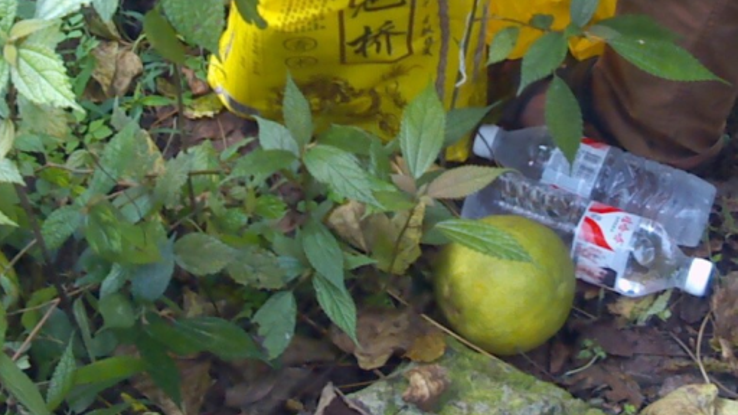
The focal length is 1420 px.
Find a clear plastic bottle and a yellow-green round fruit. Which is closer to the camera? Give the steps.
Clear plastic bottle: at (600, 238), depth ≈ 134.4 cm
Yellow-green round fruit: at (506, 288), depth ≈ 122.0 cm
Depths: 122.0 < 134.4
Closer: yellow-green round fruit
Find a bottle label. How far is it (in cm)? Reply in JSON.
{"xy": [603, 244], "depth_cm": 134.2}
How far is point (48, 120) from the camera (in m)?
0.973
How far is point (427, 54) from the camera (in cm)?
133.7
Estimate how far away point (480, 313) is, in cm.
122.7
